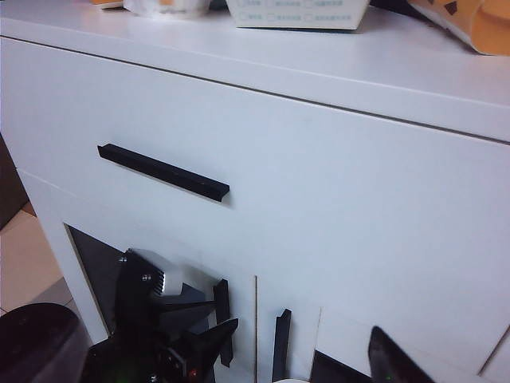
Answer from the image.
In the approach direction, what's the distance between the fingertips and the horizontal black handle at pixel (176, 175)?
about 220 millimeters
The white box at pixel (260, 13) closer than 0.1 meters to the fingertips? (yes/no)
no
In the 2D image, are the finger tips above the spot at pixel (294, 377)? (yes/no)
yes
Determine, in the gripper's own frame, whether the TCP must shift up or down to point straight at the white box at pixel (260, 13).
up
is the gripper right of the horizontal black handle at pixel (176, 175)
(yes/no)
yes
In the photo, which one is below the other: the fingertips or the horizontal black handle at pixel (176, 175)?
the fingertips
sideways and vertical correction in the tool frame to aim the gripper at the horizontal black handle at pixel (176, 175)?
70 millimeters left; 77 millimeters down
